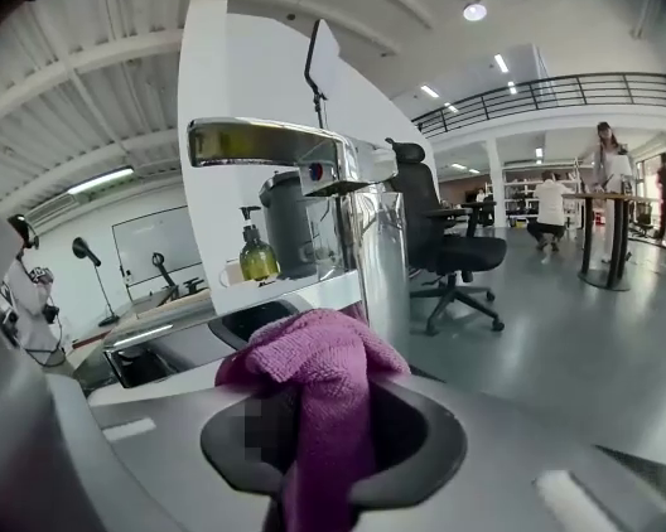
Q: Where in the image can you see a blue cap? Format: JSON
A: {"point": null}
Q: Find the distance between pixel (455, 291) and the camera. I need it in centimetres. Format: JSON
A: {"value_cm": 107.5}
